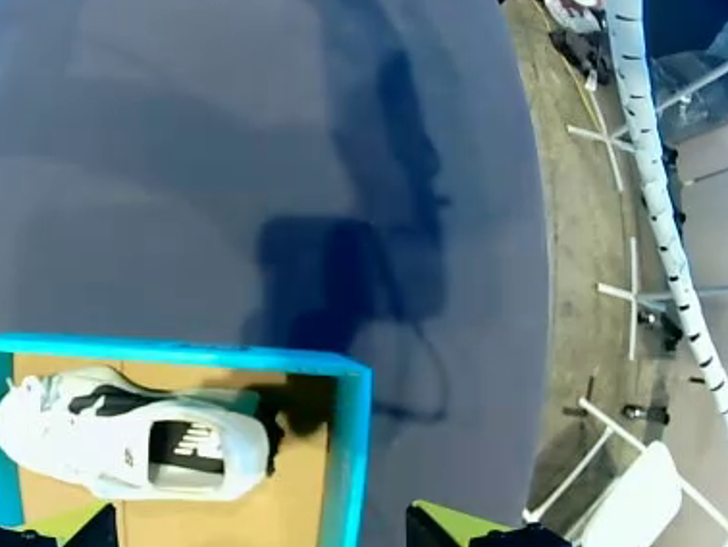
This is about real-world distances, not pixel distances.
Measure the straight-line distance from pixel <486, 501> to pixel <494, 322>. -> ~19.5 cm.
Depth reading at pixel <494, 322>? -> ~41.7 cm.
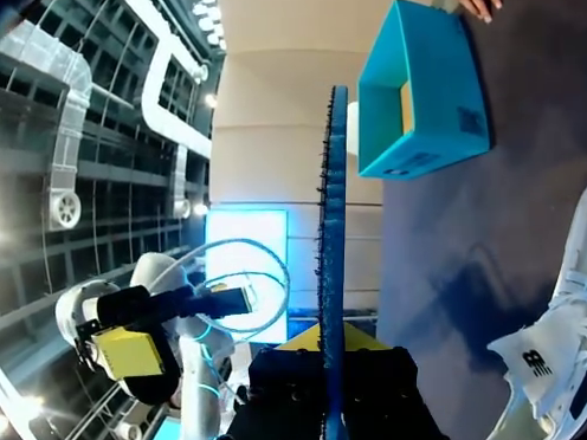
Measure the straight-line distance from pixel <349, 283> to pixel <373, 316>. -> ~40.0 cm.
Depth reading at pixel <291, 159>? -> ~197.4 cm.
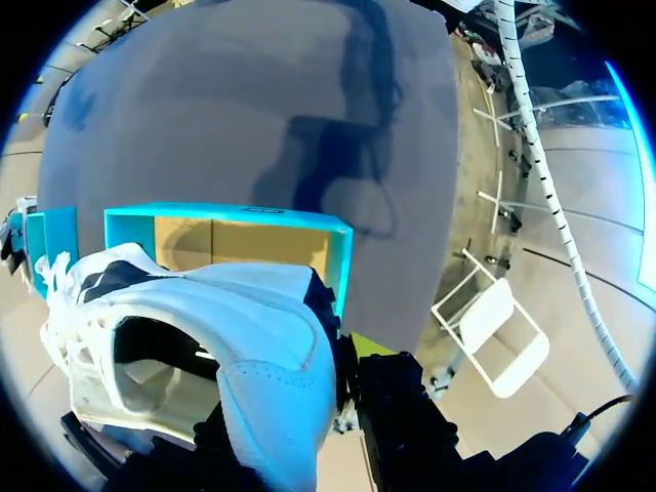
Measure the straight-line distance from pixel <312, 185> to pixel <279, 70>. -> ~24.2 cm.
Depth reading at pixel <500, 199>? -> ~117.0 cm.
